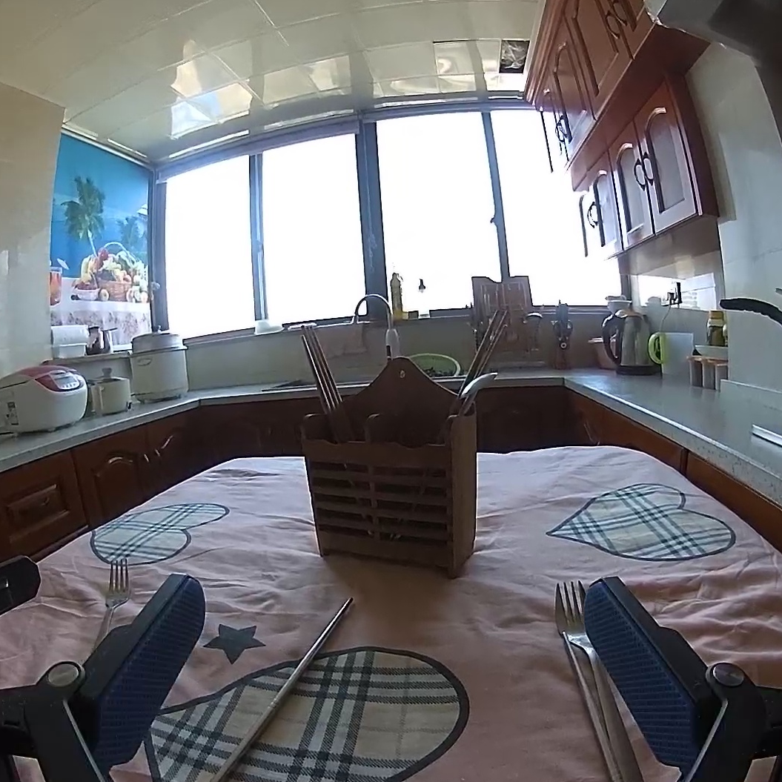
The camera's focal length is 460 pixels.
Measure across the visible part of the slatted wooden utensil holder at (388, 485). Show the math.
Physical size ≈ 19.5 cm
Edge pixels: (375, 559), (398, 356)
Size in the image = √((398 - 375)² + (559 - 356)²) = 204 px
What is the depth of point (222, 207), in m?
2.318
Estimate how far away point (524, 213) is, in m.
2.100
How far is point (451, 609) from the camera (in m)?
0.331
